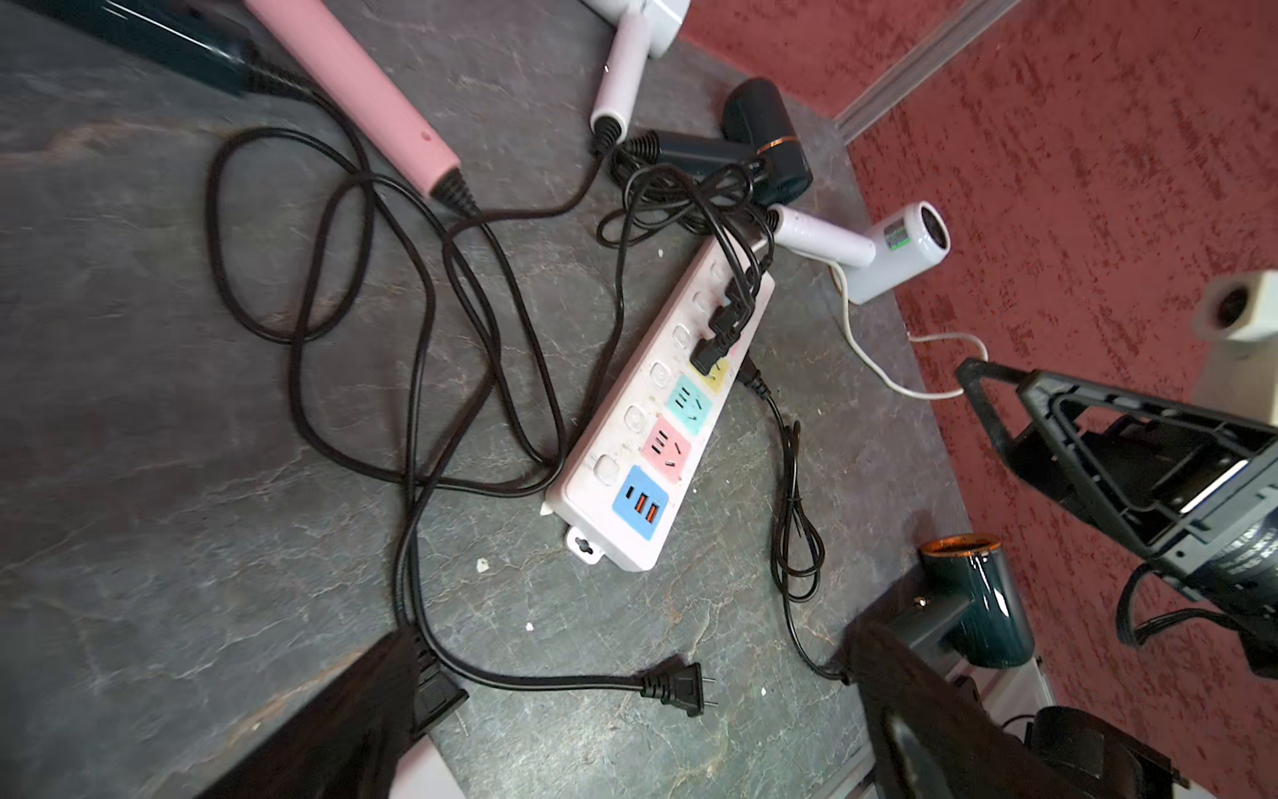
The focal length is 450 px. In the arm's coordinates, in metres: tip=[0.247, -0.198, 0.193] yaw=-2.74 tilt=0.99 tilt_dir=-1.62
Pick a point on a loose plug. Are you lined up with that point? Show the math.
Loose plug: pixel (678, 684)
Going straight down, the gripper lands at: (442, 613)
Offset right in the image ≈ 0.147 m
Offset up in the image ≈ -0.043 m
Image right, in the arm's axes = (cos(yaw), sin(yaw)) = (cos(-2.74), sin(-2.74)) = (-0.920, -0.391)
Image up, in the arm's axes = (-sin(yaw), cos(yaw)) = (0.391, -0.920)
Move = offset right × image right + offset up × image up = 0.147 × (-0.920, -0.391) + (-0.043) × (0.391, -0.920) = (-0.152, -0.018) m
New position = tip + move = (0.247, -0.198) + (-0.152, -0.018) = (0.095, -0.216) m
Length of the move = √((-0.152)² + (-0.018)²) = 0.153 m
Lined up (within 0.02 m)? 0.153 ≥ 0.02, so no
